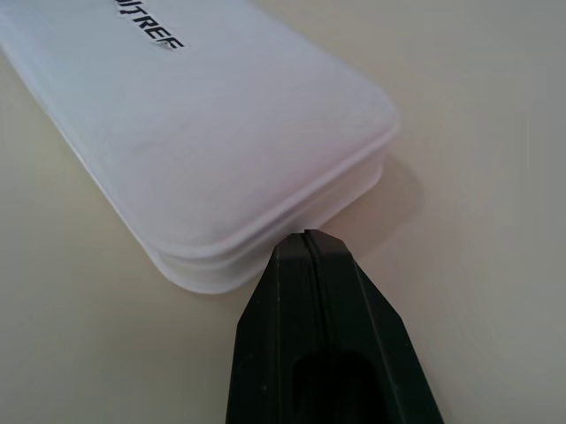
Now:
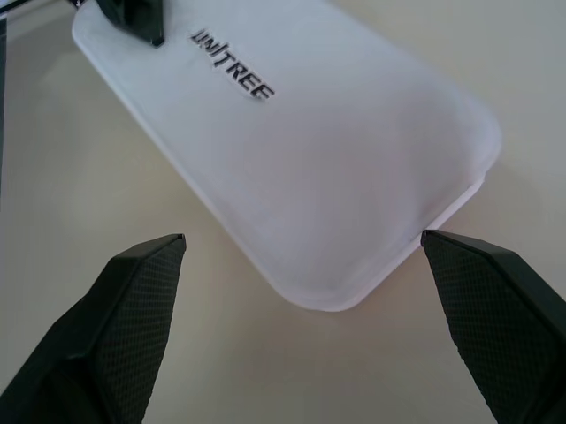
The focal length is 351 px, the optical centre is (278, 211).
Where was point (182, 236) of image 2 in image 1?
on the gripper
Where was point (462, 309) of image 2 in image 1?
on the gripper
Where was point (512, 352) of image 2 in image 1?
on the gripper
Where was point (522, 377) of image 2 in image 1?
on the gripper
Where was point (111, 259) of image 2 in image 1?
on the gripper
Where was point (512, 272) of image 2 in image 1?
on the gripper
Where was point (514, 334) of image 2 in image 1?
on the gripper
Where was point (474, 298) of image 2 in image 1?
on the gripper
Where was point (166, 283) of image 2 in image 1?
on the gripper
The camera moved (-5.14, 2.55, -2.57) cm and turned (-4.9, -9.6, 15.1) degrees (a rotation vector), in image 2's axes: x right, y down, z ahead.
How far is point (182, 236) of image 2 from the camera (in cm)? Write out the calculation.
Same point in image 1: it moves with the camera, so can't triangulate
Depth by eye ≈ 10.1 cm
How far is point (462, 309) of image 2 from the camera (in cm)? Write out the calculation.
Same point in image 1: it moves with the camera, so can't triangulate
Depth by eye ≈ 8.1 cm
